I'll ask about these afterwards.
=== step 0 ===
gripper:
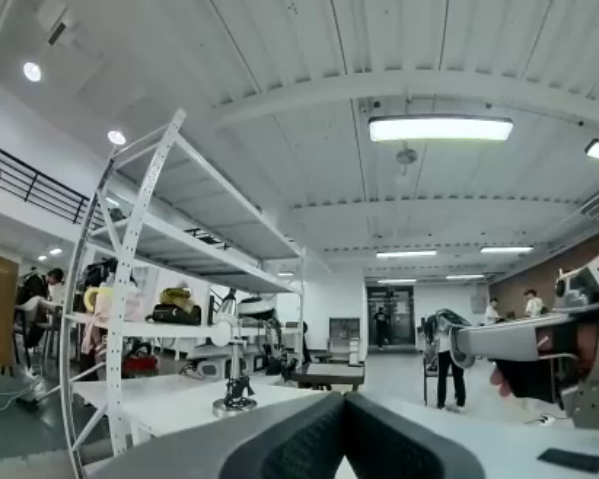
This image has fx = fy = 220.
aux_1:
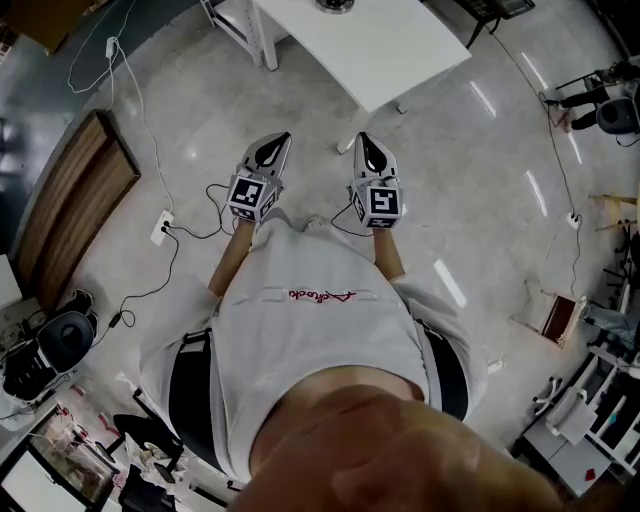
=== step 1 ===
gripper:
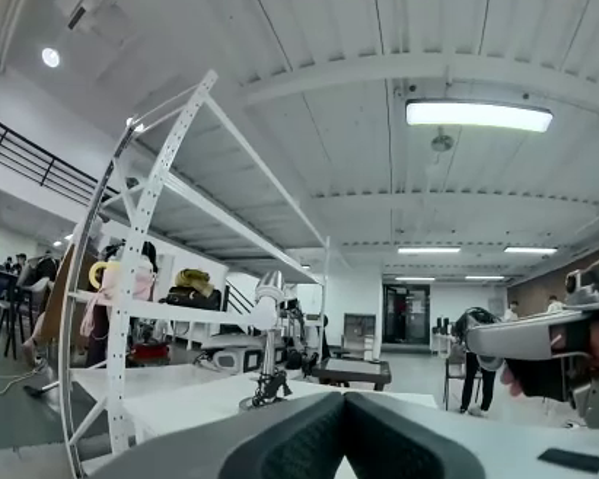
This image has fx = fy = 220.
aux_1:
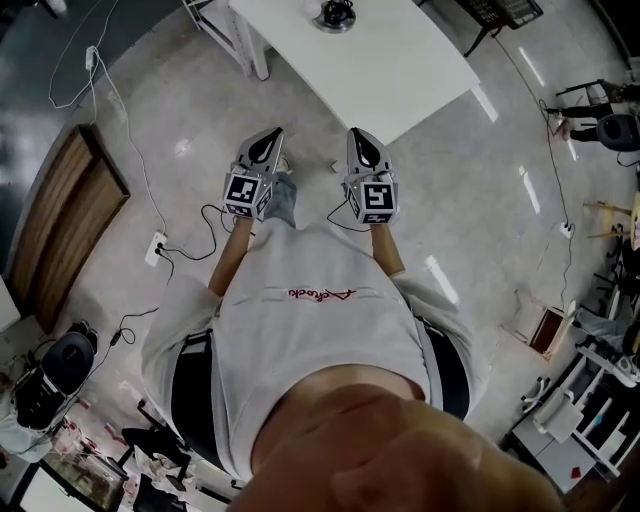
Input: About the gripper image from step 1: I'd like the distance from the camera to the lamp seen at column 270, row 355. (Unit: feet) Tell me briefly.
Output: Around 1.7 ft.
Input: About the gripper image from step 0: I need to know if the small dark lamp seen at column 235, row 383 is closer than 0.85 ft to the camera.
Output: No
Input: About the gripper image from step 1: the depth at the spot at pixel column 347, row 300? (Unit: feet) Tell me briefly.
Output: 16.5 ft, roughly.
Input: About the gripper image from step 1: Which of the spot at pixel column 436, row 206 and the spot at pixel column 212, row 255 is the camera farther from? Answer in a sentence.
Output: The spot at pixel column 436, row 206 is more distant.
